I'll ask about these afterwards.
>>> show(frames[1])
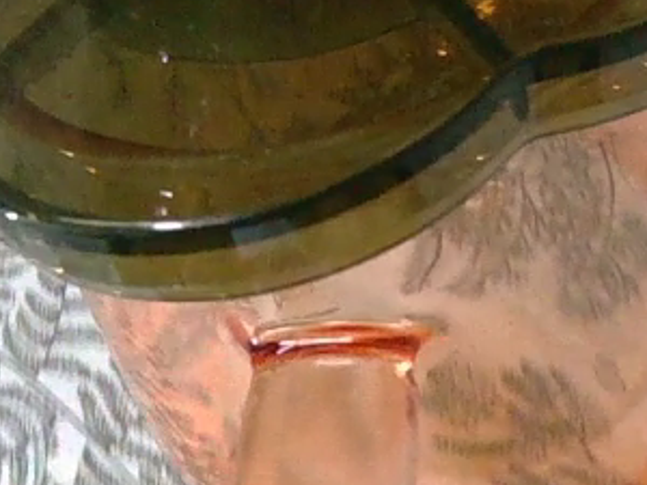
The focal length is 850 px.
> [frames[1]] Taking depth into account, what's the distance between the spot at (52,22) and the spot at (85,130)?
Approx. 0.6 in.
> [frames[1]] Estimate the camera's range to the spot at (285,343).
Approx. 2.9 in.
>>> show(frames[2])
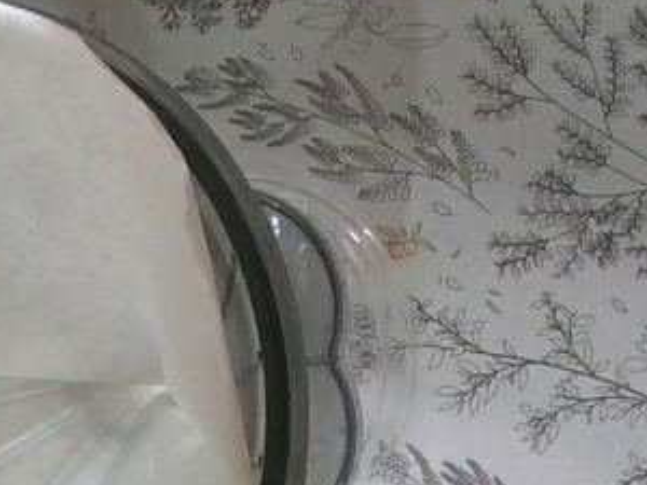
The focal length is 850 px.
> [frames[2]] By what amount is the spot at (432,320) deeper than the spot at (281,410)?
Approx. 6.6 in.
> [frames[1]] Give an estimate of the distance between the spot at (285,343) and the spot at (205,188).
Approx. 0.9 in.
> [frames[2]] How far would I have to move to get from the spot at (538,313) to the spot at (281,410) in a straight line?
Approx. 6.9 in.
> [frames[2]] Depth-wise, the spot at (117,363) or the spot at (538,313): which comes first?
The spot at (117,363).
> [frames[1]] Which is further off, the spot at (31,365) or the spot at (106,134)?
The spot at (31,365).
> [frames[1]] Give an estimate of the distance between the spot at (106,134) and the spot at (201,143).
Approx. 0.3 in.
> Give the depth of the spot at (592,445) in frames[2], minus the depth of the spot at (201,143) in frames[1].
7.5 in.
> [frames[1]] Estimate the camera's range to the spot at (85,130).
Approx. 2.5 in.
